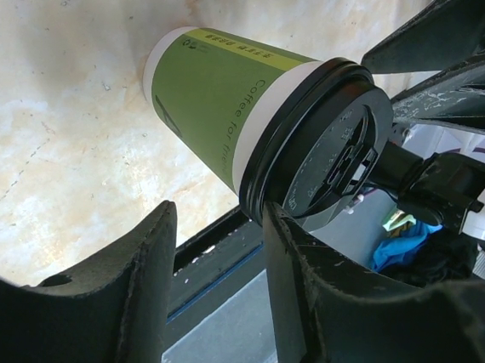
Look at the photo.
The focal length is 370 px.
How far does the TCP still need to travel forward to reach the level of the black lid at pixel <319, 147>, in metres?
Projected onto the approach axis, the distance from the fingertips to the black lid at pixel <319, 147> comes to 0.015 m.
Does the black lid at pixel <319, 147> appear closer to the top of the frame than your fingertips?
Yes.
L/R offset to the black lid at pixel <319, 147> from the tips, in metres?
In the left-right direction, the black lid at pixel <319, 147> is displaced from the claw by 0.039 m right.
